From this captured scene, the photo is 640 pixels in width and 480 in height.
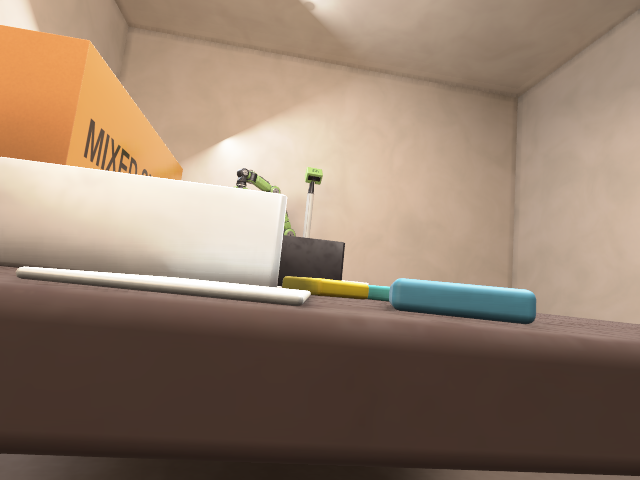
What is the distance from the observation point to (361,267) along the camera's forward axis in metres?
3.166

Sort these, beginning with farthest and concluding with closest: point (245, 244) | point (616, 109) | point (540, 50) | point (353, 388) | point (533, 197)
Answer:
1. point (533, 197)
2. point (540, 50)
3. point (616, 109)
4. point (245, 244)
5. point (353, 388)

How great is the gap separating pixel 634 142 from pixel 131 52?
3.782 meters

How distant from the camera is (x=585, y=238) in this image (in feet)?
8.623

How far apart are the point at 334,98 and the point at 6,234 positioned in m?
3.231

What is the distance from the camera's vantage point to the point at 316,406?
14.1cm

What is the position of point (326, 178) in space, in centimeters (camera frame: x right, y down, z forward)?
(5.7, -53.6, 321.0)

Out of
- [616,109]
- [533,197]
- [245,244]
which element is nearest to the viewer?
[245,244]

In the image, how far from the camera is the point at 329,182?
3.210 metres

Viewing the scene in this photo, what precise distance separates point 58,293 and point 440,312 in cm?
20.5

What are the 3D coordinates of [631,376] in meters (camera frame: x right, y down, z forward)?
(0.137, 0.060, 0.162)

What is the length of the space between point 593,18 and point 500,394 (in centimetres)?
339.2

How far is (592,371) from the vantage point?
0.522 ft

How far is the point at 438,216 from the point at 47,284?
339.0 cm

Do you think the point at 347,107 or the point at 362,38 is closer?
the point at 362,38

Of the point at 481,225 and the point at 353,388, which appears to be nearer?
the point at 353,388

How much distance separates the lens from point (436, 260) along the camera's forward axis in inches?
128.85

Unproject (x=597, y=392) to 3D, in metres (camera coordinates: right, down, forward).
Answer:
(0.119, 0.066, 0.158)

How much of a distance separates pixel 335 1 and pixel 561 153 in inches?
82.91

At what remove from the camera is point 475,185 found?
3.413m

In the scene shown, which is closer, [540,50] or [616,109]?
[616,109]

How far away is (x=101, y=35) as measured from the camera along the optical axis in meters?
2.689

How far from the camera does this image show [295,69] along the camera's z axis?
10.773 feet
